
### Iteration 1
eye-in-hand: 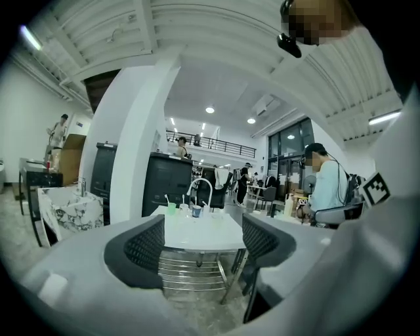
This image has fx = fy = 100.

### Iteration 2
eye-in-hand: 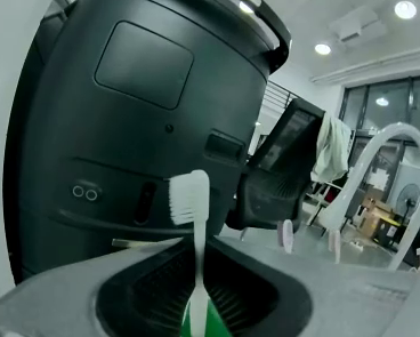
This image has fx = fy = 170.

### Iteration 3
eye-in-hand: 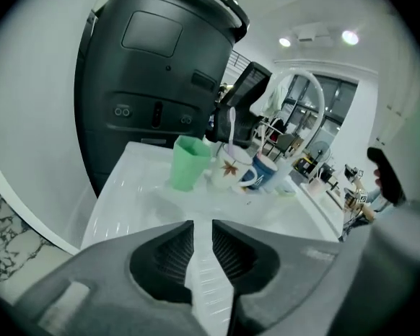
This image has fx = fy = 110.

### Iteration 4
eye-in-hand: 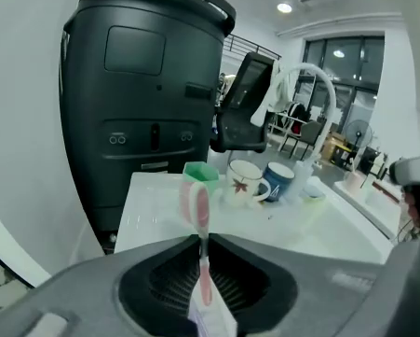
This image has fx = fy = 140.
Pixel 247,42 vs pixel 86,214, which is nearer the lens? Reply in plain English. Pixel 86,214 is closer to the camera.
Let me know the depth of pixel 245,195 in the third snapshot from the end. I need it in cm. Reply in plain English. Roughly 74.6 cm.
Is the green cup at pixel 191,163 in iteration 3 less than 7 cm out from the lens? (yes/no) no
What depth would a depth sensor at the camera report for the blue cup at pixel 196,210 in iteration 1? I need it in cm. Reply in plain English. Approximately 81.8 cm.
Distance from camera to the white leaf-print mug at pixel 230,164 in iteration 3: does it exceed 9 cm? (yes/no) yes
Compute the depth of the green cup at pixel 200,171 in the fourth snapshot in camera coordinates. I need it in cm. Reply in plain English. Its depth is about 28.4 cm.
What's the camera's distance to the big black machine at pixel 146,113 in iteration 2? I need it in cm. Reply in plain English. It's roughly 28.0 cm from the lens.
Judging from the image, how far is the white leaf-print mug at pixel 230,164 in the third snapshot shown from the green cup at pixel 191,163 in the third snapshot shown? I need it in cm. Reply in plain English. They're about 8.5 cm apart.
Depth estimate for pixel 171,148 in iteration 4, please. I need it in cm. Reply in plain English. 47.9 cm from the camera.
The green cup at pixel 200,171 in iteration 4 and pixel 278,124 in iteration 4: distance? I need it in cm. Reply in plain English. 371.6 cm or so.
